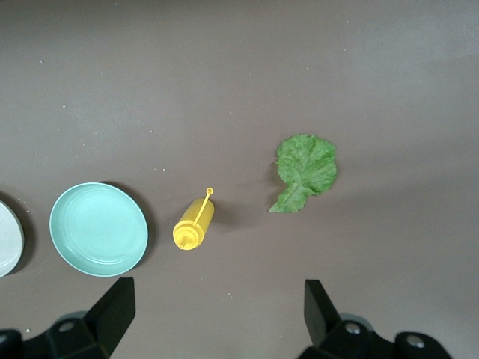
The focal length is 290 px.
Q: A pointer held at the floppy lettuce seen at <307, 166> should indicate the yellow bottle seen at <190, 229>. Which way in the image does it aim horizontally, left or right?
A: left
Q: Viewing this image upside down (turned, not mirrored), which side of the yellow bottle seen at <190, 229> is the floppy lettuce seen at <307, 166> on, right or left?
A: left
